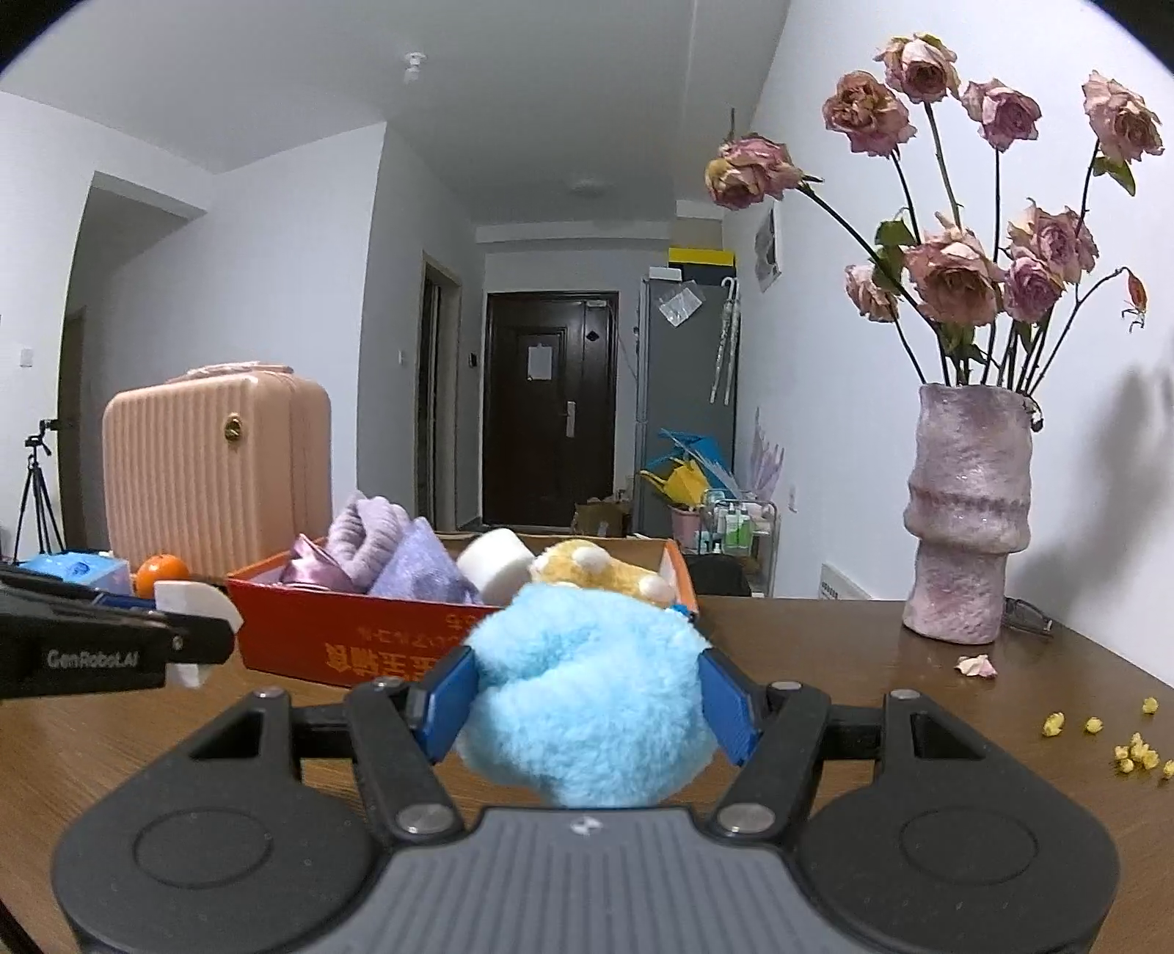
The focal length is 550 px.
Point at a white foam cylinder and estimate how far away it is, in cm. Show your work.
Location: (495, 561)
Endpoints: (474, 586), (523, 543)
Apparent size = √((523 − 474)² + (586 − 543)²) = 65 px
Real size ≈ 4.7 cm
Distance = focal length × real size / apparent size = 550 × 4.7 / 65 = 39.8 cm
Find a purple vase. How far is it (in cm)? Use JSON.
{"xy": [972, 468], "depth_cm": 38.9}
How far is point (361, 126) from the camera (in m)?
2.288
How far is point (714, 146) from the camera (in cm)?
246.0
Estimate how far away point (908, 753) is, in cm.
6.6
